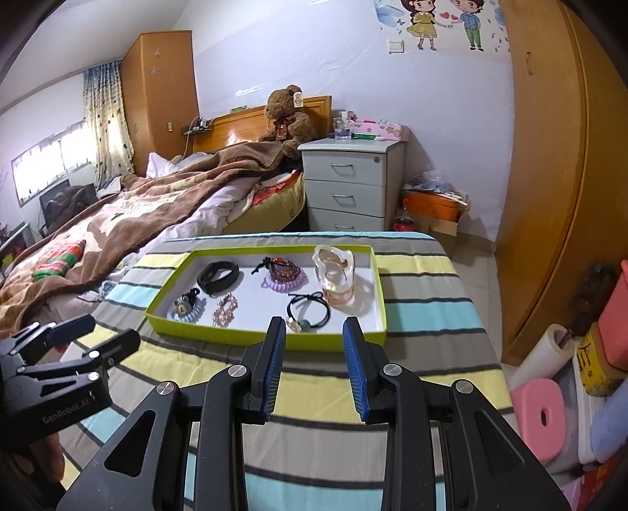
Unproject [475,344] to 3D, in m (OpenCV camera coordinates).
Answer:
(0.175, 0.087, 0.206)

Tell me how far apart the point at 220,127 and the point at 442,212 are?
1782mm

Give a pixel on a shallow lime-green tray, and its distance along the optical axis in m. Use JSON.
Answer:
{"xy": [220, 339], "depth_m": 0.235}

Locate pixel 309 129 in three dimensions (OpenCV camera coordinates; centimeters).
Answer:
(-1.3, -70.6, 112.6)

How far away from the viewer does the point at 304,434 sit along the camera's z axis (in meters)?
0.161

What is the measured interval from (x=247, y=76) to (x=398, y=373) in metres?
2.090

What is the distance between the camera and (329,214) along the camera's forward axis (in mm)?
1123

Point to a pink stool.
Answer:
[543,416]

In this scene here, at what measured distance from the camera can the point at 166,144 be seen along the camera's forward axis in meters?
1.708

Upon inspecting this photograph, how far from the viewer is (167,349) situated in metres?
0.237

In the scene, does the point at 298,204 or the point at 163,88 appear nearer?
the point at 298,204

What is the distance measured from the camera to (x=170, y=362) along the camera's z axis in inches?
8.70

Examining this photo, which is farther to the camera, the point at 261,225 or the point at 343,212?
the point at 343,212

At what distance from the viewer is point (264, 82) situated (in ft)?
4.552

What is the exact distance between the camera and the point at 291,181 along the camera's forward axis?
1.092 meters

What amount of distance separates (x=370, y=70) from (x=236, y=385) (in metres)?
1.544

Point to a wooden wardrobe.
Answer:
(550,177)

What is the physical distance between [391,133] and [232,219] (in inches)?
33.75

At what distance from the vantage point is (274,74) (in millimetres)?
1315

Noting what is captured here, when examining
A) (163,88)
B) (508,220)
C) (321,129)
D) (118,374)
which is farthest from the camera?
(163,88)
